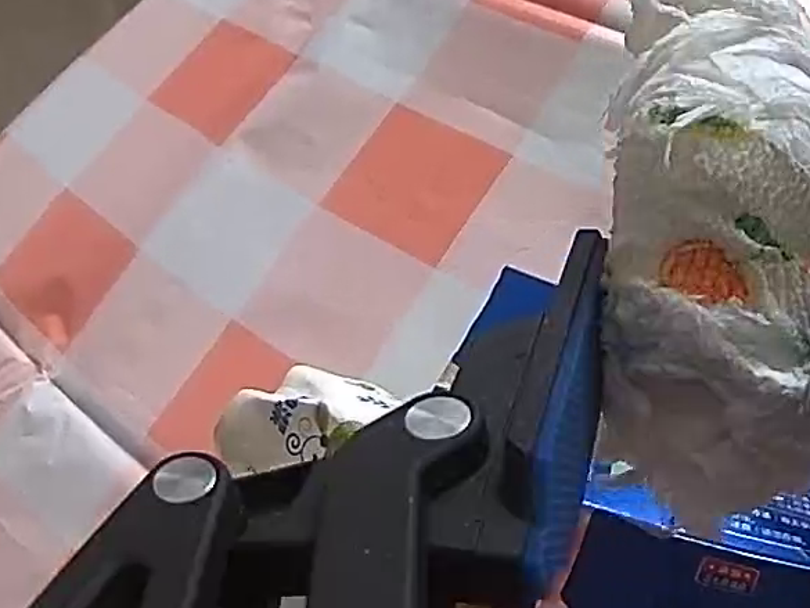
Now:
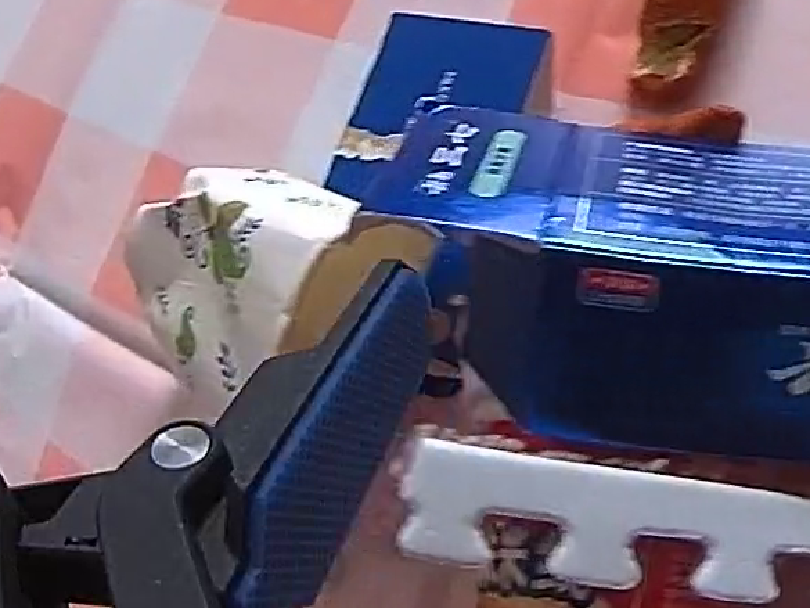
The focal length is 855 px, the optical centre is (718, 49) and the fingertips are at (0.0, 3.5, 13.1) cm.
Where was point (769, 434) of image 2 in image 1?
out of view
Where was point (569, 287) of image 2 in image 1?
[689, 570]
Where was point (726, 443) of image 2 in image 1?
out of view
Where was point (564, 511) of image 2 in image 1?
out of view
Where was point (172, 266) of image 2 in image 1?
[271, 455]
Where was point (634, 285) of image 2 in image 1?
[740, 575]
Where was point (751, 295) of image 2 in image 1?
out of view
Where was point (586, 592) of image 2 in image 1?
out of view
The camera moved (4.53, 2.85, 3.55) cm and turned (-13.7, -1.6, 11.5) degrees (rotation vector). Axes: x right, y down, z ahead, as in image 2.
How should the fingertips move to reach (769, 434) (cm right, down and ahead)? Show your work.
In image 1: out of view, so can't triangulate
Depth ≈ 15.4 cm
Right of the camera ≈ 1.0 cm
Down from the camera ≈ 7.5 cm
From the fingertips = (right, down, depth) − fingertips = (1.0, 7.5, 15.4) − (0.0, 3.5, 13.1) = (1.0, 4.0, 2.3) cm
Between the fingers? no
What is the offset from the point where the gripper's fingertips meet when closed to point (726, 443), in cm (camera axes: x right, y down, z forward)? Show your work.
In image 1: out of view, so can't triangulate
Depth ≈ 15.3 cm
Right of the camera ≈ 0.1 cm
Down from the camera ≈ 7.6 cm
From the fingertips = (right, down, depth) − fingertips = (0.1, 7.6, 15.3) − (0.0, 3.5, 13.1) = (0.1, 4.1, 2.2) cm
Between the fingers? no
